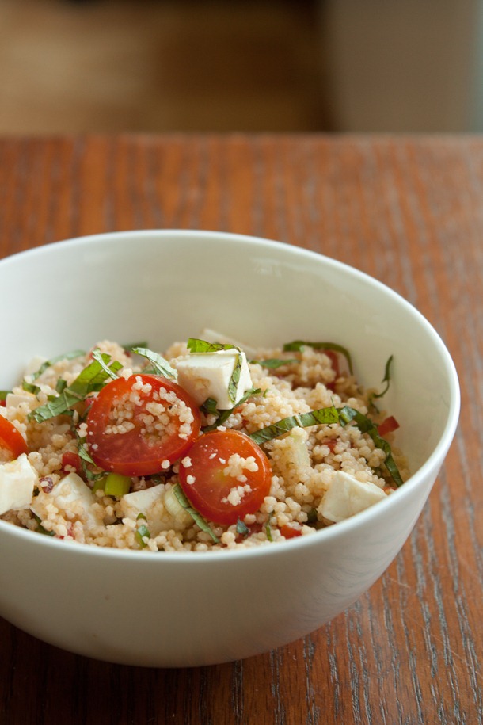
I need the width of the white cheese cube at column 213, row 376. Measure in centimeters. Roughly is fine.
2
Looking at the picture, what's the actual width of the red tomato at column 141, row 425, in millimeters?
28
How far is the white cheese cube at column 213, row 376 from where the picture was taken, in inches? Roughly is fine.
12
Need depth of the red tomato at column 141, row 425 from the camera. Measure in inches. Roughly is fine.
12
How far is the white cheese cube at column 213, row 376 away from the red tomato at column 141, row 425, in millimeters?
22
